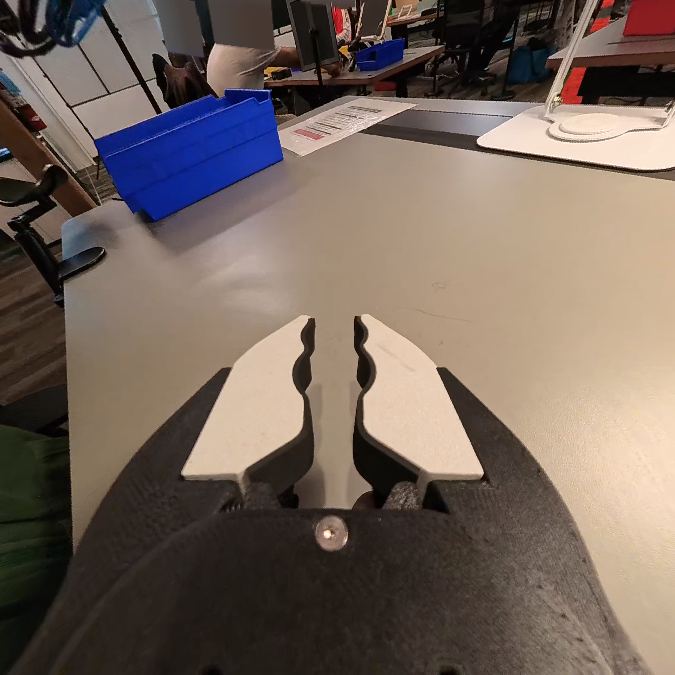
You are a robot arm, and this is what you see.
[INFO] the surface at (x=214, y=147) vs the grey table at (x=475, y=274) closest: The grey table at (x=475, y=274).
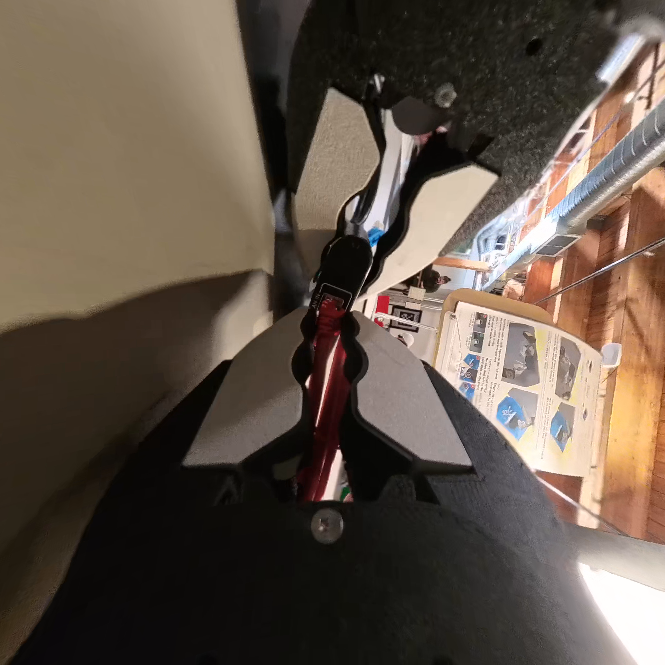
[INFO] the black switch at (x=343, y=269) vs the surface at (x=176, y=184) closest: The surface at (x=176, y=184).
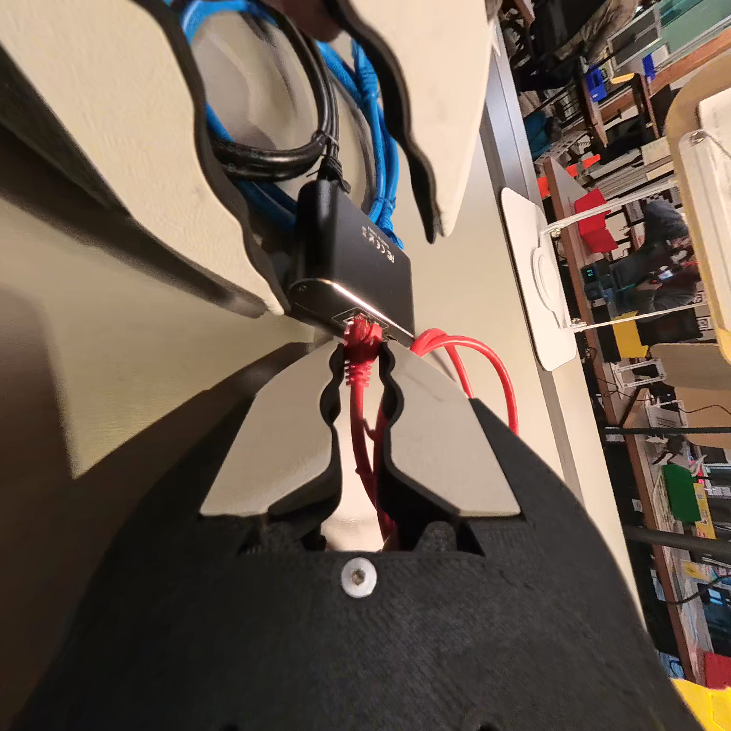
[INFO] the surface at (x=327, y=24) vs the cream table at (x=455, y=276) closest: The surface at (x=327, y=24).
